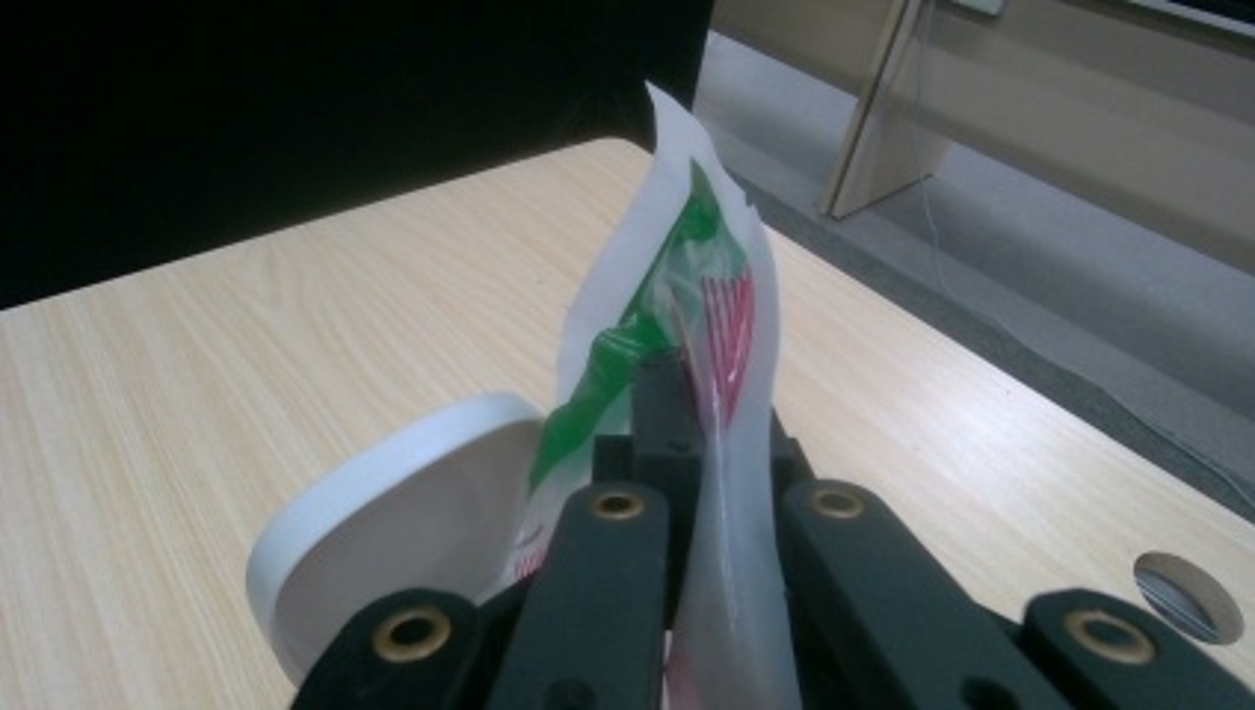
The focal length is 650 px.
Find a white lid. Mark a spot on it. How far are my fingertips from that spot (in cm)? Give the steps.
Where the fingertips would meet: at (676, 392), depth ~ 11.2 cm
White lid: at (404, 525), depth ~ 13.3 cm
Ahead = object depth - fingertip depth = 13.3 - 11.2 = 2.1 cm
Right of the fingertips ~ -5.5 cm
Down from the fingertips ~ 2.9 cm
Distance = sqrt(ahead**2 + right**2 + down**2) = sqrt(2.1**2 + (-5.5)**2 + 2.9**2) = 6.6 cm
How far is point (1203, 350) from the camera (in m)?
1.57
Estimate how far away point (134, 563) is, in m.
0.28
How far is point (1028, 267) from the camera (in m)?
1.75
